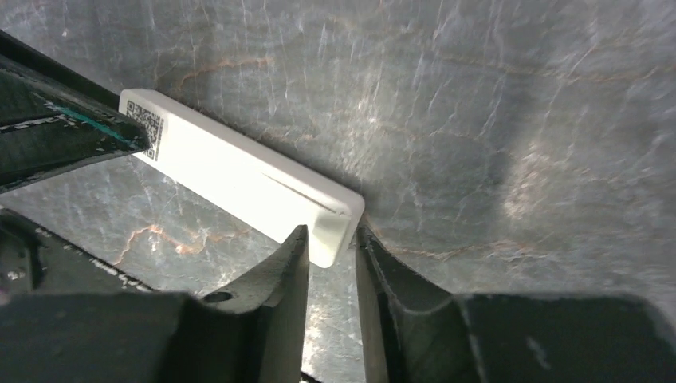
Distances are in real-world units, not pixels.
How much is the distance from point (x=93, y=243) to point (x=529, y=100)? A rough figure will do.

about 307 mm

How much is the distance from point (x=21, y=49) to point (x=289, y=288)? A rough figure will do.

about 191 mm

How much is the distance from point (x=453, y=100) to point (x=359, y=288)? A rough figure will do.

about 85 mm

